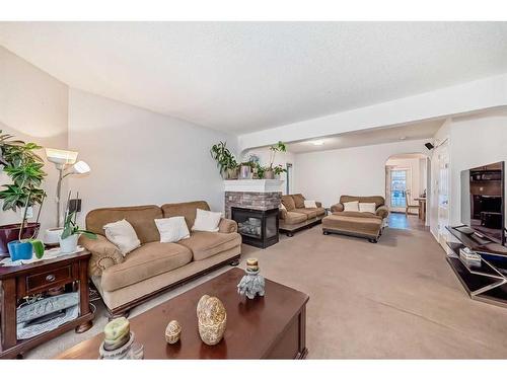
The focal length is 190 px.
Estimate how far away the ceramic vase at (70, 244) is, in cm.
166.6
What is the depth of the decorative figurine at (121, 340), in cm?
77.5
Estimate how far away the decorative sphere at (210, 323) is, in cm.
97.7
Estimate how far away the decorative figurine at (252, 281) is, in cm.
139.6
